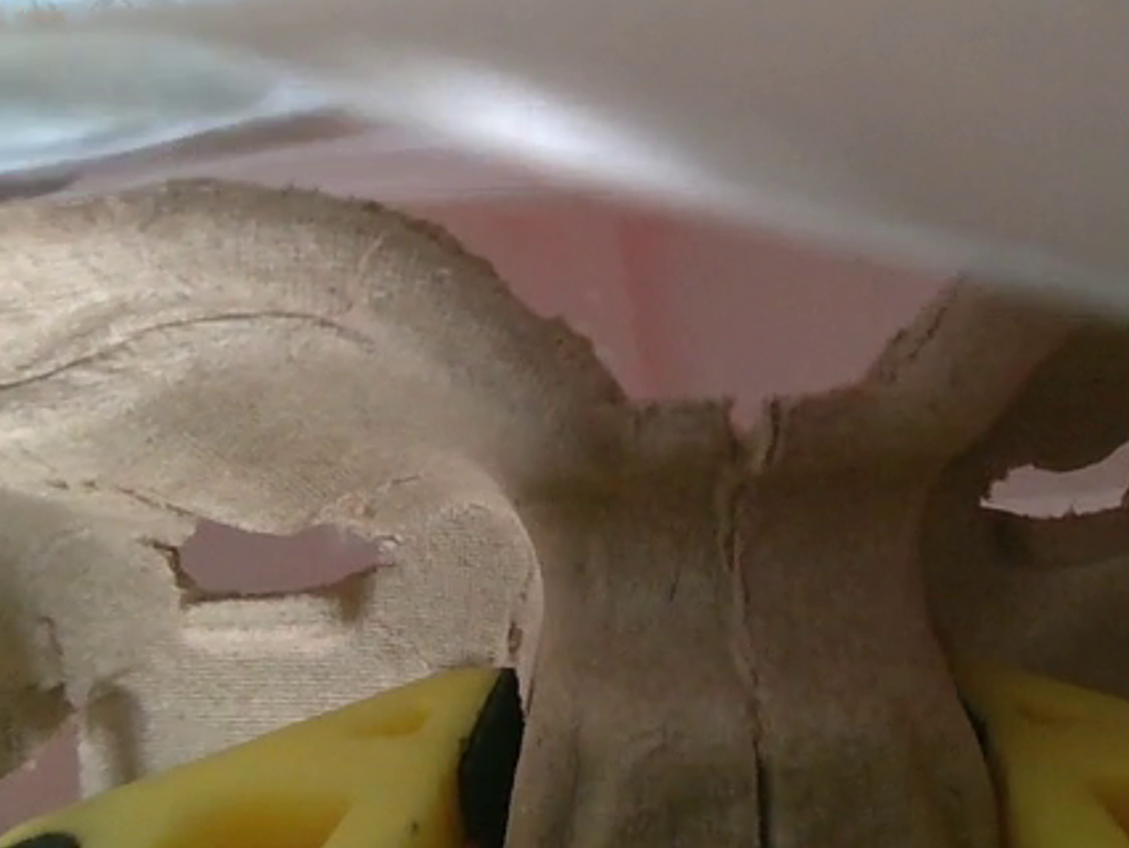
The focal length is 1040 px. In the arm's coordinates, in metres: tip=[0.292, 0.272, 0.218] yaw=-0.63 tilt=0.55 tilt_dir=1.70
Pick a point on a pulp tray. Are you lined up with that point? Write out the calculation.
Pulp tray: pixel (200, 372)
Spot straight below the gripper: (723, 711)
Gap right in the image ~ -0.044 m
Gap up in the image ~ 0.031 m
Image right, in the arm's axes = (cos(yaw), sin(yaw)) = (cos(-0.63), sin(-0.63)) = (0.808, -0.589)
Image up, in the arm's axes = (-sin(yaw), cos(yaw)) = (0.589, 0.808)
Move = gap right * image right + gap up * image up = -0.044 * (0.808, -0.589) + 0.031 * (0.589, 0.808) = (-0.017, 0.051) m
New position = tip + move = (0.292, 0.272) + (-0.017, 0.051) = (0.275, 0.323) m
Length of the move = sqrt((-0.017)**2 + 0.051**2) = 0.054 m
Lined up (within 0.02 m)? 0.054 >= 0.02, so no
